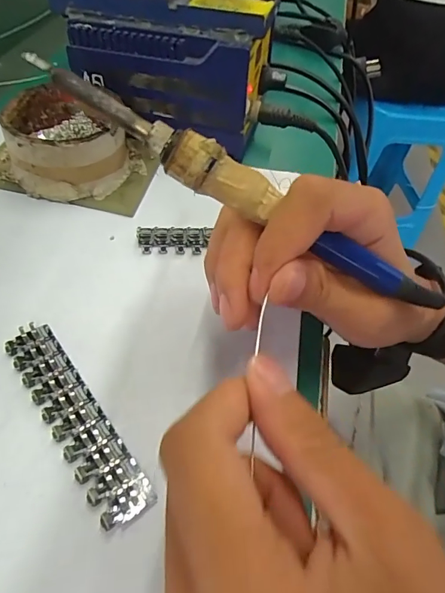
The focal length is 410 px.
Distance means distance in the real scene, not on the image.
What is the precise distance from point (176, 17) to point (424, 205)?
1.110m

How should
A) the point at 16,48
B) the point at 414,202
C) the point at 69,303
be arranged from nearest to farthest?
the point at 69,303, the point at 16,48, the point at 414,202

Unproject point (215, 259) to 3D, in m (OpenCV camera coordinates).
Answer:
(-0.004, -0.017, 0.190)

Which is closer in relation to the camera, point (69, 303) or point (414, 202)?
point (69, 303)

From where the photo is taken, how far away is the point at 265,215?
172mm

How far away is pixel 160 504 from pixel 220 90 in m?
0.264

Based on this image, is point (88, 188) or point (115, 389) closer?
point (115, 389)

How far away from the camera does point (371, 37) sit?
1021mm

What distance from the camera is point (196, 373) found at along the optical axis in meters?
0.223

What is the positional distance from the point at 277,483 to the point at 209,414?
1.32 inches

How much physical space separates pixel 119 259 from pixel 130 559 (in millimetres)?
162

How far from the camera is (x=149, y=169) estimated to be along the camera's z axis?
1.040ft

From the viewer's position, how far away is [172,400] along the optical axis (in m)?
0.213

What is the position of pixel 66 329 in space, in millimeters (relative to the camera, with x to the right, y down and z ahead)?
(-87, 18, 229)

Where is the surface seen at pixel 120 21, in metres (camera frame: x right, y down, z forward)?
(-0.073, -0.195, 0.282)

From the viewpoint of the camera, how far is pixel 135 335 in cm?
23.3

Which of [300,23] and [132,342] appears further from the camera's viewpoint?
[300,23]

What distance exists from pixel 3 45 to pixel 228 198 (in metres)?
0.422

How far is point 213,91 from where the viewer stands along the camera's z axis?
294 mm

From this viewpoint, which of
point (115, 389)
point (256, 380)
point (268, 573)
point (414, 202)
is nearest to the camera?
point (268, 573)

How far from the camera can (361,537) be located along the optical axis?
117 mm

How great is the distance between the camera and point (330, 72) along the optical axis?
1.513 feet

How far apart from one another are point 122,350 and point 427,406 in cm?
33.9
